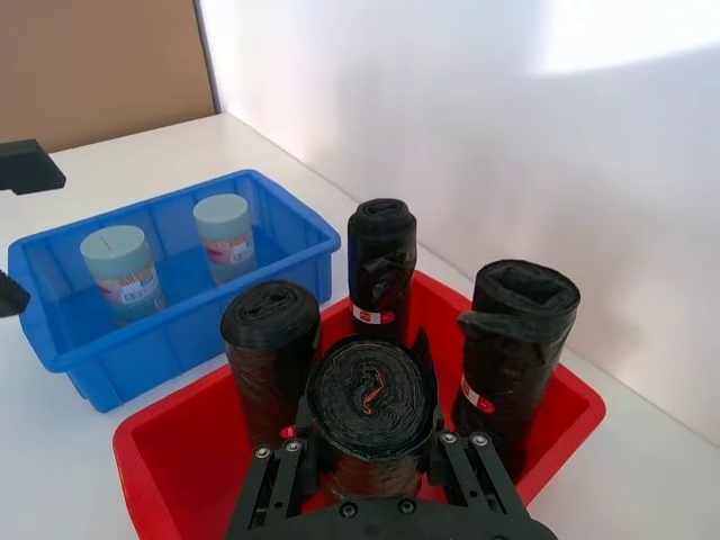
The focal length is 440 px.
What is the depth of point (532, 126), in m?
0.340
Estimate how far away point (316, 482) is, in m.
0.141
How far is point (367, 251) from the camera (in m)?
0.257
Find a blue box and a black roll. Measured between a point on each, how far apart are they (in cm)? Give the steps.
Blue box: at (110, 362), depth ≈ 31.8 cm
Black roll: at (271, 331), depth ≈ 18.6 cm
Offset in the image plane ≈ 14.9 cm
Depth offset = 31.8 - 18.6 = 13.2 cm
Distance = √(offset in the image plane² + depth offset²) = √(14.9² + 13.2²) = 19.9 cm
